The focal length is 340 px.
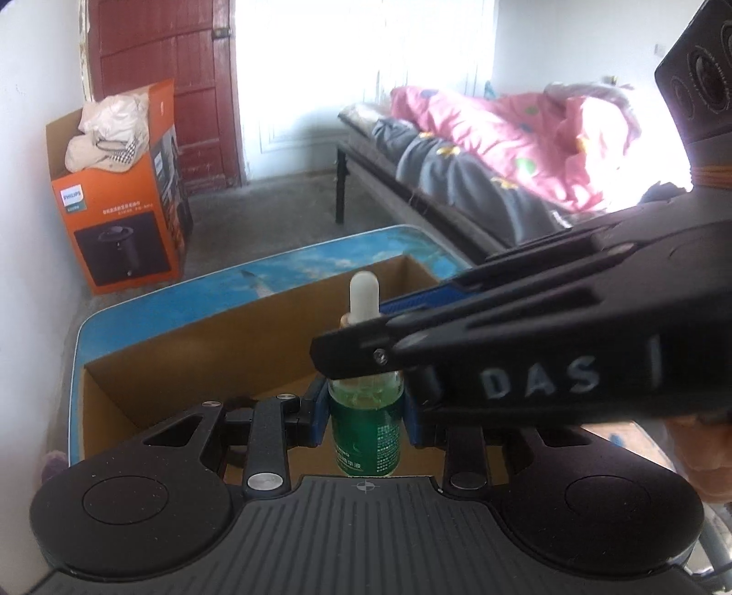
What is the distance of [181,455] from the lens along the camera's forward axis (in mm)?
64

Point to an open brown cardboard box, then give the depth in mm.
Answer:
(183, 348), 246 mm

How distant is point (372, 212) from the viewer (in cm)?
163.8

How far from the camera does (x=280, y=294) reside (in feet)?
0.886

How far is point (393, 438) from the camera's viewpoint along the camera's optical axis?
12.4cm

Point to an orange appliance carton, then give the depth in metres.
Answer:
(124, 220), 0.963 metres

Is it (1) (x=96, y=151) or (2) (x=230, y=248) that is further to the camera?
(2) (x=230, y=248)

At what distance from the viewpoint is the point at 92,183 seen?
830mm

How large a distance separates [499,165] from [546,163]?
0.115m

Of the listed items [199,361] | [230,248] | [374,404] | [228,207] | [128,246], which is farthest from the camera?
[228,207]

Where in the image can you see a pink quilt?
(503, 151)

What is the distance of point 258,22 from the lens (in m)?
1.265

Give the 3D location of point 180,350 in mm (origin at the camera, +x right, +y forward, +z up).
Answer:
(-150, 245, -37)

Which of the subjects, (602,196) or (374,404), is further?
(602,196)

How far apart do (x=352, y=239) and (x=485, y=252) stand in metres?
0.271

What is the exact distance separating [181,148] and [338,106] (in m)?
0.929

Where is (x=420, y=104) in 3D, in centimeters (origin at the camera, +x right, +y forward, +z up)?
(15.0, 86.2, 57.0)

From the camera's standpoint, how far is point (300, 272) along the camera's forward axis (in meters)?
0.481

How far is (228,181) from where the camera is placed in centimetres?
178.9

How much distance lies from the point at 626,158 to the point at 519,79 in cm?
195.9
